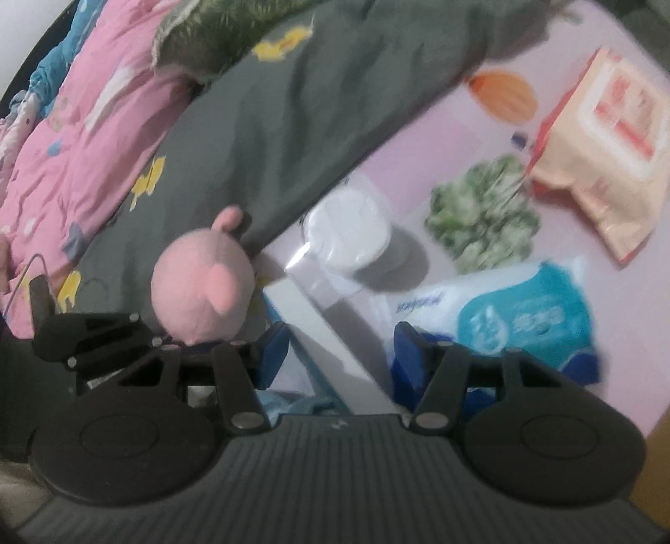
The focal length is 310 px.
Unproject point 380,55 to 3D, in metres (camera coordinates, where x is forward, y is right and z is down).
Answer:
(0.223, 0.034, -0.168)

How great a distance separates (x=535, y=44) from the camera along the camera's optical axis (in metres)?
0.219

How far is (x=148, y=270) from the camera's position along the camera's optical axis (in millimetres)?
248

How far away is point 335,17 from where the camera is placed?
213 mm

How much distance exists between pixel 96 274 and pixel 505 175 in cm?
41.0

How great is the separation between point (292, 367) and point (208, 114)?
0.234m

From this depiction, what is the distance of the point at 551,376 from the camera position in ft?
0.219

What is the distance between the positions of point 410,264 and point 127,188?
0.318m

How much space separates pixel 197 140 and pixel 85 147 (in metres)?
0.194

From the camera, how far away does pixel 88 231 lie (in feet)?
0.943

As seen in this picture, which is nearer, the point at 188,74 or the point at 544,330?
the point at 544,330

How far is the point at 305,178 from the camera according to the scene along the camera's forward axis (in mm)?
240

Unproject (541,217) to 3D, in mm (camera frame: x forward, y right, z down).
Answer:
(201, 153, -29)

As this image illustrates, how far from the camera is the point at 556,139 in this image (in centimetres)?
16.4

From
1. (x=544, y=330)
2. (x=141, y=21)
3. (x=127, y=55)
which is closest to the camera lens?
(x=544, y=330)

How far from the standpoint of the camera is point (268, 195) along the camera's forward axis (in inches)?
9.54

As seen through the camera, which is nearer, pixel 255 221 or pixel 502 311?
pixel 502 311
